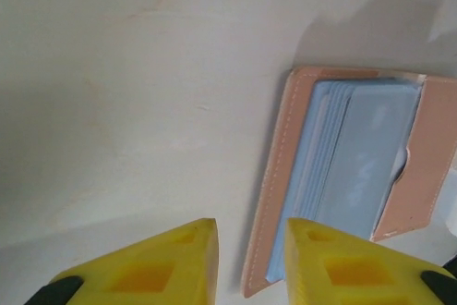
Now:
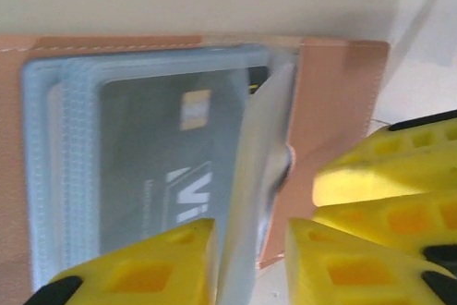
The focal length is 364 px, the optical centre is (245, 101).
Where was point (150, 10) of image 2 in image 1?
[362, 57]
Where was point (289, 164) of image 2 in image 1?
[405, 162]
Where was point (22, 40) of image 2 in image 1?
[316, 70]
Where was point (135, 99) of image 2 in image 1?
[358, 107]
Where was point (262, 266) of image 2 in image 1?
hidden
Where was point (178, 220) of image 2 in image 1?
[355, 189]
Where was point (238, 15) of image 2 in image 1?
[396, 62]
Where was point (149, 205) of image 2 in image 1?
[346, 174]
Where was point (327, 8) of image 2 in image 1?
[438, 60]
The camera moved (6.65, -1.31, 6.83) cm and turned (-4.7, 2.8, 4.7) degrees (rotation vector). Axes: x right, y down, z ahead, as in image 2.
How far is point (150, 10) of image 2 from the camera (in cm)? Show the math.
In image 1: (362, 57)
Lens distortion: small
With the camera's turn undone = (362, 57) rotated by (4.7, -2.8, -4.7) degrees = (339, 18)
Disparity in x = 339 − 150 = 189 px
Pixels from centre = 339 − 245 = 94 px
Depth = (focal length × move right − pixels from centre × move ahead) ÷ disparity = (364 × 6.65 − 94 × 6.83) ÷ 189 = (2420.6 − 642.02) ÷ 189 = 1778.58 ÷ 189 = 9.4 cm
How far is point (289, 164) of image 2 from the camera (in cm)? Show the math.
In image 1: (405, 162)
Lens distortion: small
With the camera's turn undone = (405, 162) rotated by (4.7, -2.8, -4.7) degrees = (386, 119)
Disparity in x = 386 − 289 = 97 px
Pixels from centre = 386 − 245 = 141 px
Depth = (focal length × move right − pixels from centre × move ahead) ÷ disparity = (364 × 6.65 − 141 × 6.83) ÷ 97 = (2420.6 − 963.03) ÷ 97 = 1457.57 ÷ 97 = 15.0 cm
